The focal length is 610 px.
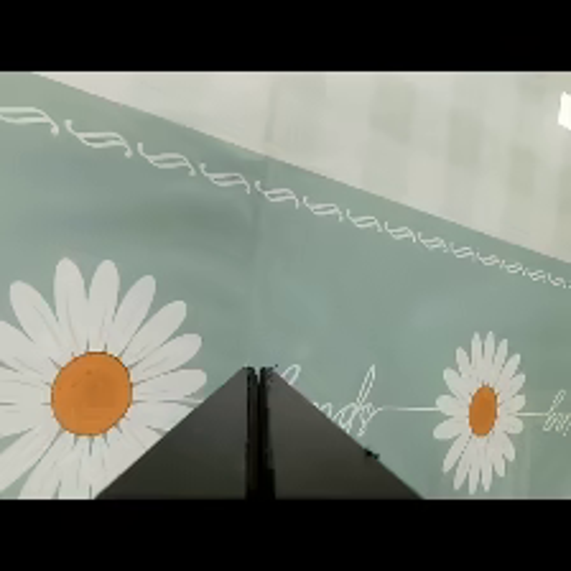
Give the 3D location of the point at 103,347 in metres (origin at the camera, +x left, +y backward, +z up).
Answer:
(0.075, -0.280, -0.024)

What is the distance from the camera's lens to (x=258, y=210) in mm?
332

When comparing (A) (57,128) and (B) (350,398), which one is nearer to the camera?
(A) (57,128)

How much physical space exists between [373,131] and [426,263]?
0.328 ft

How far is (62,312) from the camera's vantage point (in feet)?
0.882

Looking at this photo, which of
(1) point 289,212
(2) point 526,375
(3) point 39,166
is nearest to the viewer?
(3) point 39,166

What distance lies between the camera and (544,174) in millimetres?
507

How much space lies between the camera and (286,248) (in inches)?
13.60

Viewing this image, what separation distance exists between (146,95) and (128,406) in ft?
0.483

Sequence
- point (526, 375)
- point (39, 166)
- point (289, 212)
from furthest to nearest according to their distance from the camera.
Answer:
point (526, 375) > point (289, 212) > point (39, 166)

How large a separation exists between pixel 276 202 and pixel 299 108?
0.056 metres

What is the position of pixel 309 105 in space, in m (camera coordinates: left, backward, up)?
(-0.025, -0.351, 0.109)

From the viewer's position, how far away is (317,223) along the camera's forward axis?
35.9 centimetres

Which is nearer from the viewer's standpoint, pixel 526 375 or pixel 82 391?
pixel 82 391

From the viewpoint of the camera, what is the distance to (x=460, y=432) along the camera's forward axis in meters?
0.454

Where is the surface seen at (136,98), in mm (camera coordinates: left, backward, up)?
(61, -286, 92)

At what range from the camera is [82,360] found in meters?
0.275

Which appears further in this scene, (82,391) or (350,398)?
(350,398)

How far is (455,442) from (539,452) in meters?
0.121

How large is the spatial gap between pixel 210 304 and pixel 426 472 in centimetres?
21.9

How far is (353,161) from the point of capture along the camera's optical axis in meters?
0.374

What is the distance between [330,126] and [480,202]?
0.157m

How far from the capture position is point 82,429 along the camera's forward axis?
276 mm
